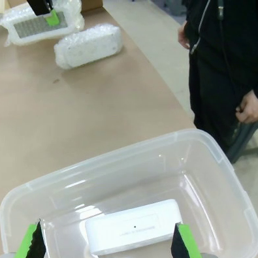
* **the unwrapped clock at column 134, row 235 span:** 5.2 in
